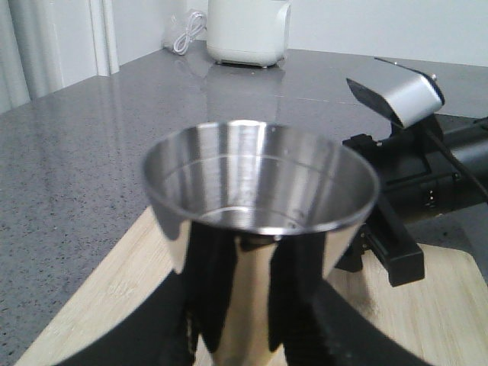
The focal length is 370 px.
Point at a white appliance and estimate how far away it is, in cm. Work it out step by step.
Position in the image: (249, 31)
Opposite edges: (207, 34), (287, 34)
Size in pixels = 287 - 207 = 80 px
Real size ≈ 20.6 cm
Distance from the camera = focal length * real size / size in pixels = 370 * 20.6 / 80 = 95.3 cm
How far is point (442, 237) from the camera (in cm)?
35.8
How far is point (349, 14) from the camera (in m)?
1.19
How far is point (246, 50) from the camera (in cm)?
93.4
